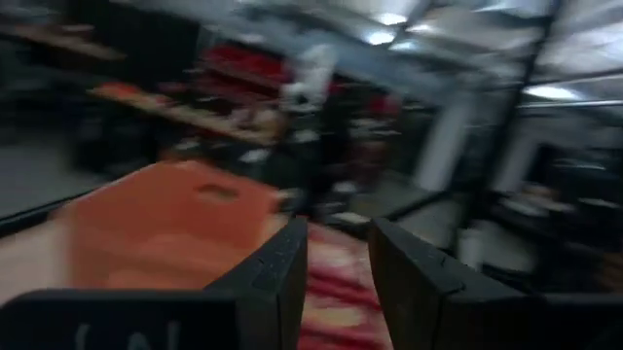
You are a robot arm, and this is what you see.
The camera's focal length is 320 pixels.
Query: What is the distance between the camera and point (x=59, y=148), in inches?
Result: 115.3in
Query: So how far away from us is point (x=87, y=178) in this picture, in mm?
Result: 2520mm
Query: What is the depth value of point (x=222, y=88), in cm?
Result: 304.3cm
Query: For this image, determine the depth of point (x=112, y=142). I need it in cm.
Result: 254.2cm
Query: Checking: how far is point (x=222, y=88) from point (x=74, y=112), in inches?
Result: 48.8in
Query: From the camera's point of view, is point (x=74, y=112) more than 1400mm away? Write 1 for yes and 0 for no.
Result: 1
